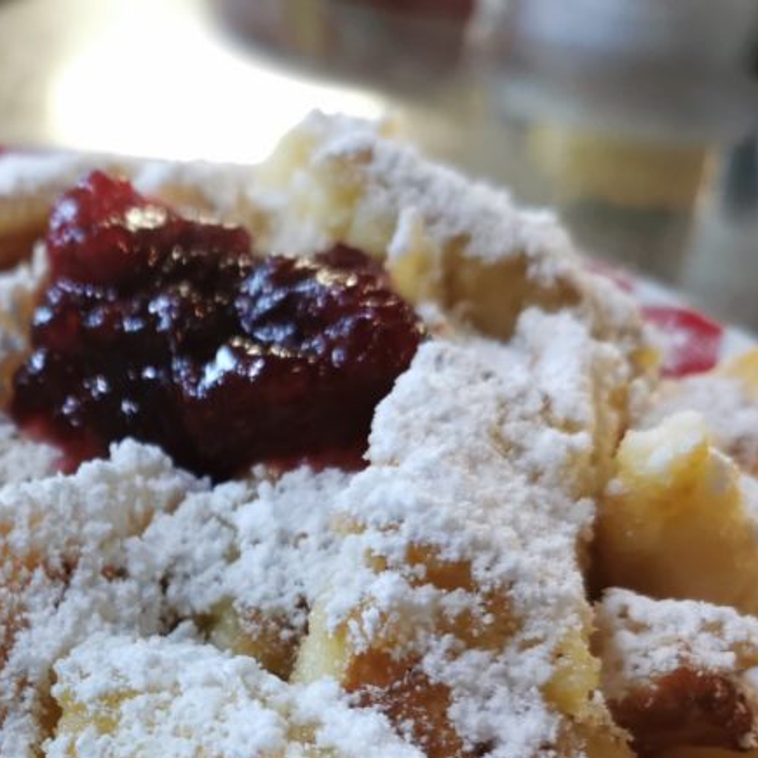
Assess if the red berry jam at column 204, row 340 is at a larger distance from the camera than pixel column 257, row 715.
yes
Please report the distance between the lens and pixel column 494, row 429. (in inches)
around 12.7 in
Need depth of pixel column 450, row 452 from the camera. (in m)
around 0.313 m
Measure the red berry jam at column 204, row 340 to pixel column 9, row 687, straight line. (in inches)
around 2.7 in
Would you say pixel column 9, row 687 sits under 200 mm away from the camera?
no
